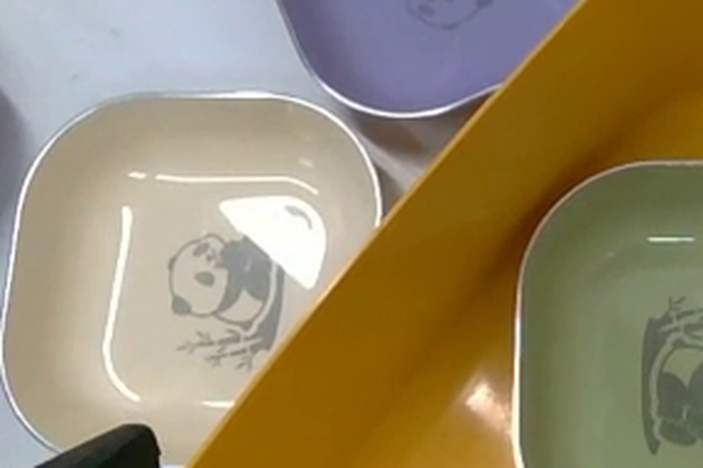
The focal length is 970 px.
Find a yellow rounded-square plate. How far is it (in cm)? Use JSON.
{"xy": [187, 224], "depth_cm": 39.2}
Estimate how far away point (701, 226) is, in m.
0.351
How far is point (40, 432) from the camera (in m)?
0.354
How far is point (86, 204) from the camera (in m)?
0.393
